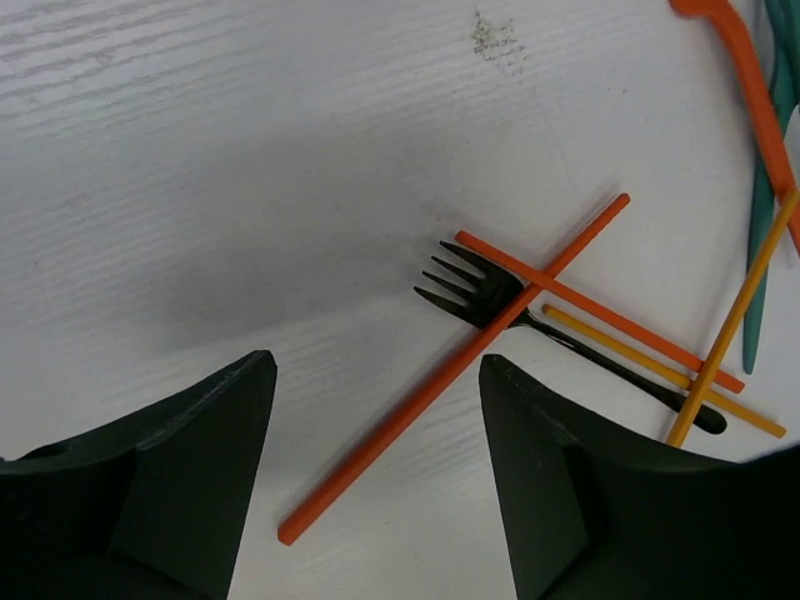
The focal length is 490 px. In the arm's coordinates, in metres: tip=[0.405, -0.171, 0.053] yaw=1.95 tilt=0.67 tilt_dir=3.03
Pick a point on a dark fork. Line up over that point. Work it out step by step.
Dark fork: at (490, 293)
Spot straight below the gripper: (352, 333)
Offset right in the image ≈ 0.053 m
Offset up in the image ≈ 0.011 m
Image right, in the arm's axes = (cos(yaw), sin(yaw)) = (cos(1.95), sin(1.95)) = (-0.370, 0.929)
Image up, in the arm's axes = (-sin(yaw), cos(yaw)) = (-0.929, -0.370)
Move = offset right × image right + offset up × image up = 0.053 × (-0.370, 0.929) + 0.011 × (-0.929, -0.370) = (-0.030, 0.045) m
Target = tip + move = (0.405, -0.171) + (-0.030, 0.045) = (0.375, -0.126) m
Distance to move = √((-0.030)² + 0.045²) = 0.054 m
Lined up before moving (within 0.02 m)? 0.054 ≥ 0.02, so no
